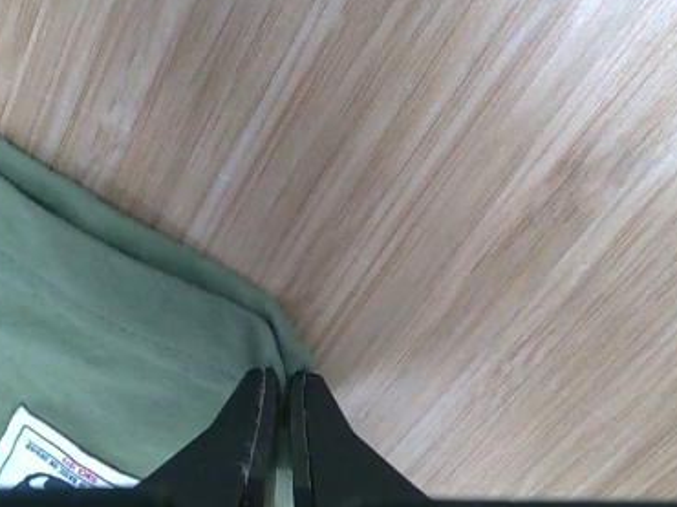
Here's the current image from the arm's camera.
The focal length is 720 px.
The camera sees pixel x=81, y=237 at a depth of 138 millimeters.
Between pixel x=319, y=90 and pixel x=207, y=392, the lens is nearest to pixel x=319, y=90.
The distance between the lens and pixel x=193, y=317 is 143 millimeters.
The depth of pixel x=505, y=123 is 125 millimeters.
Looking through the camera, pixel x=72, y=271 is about 141 millimeters away.
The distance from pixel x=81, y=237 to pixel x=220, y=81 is 42 millimeters.
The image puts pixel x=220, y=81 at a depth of 127 millimeters.
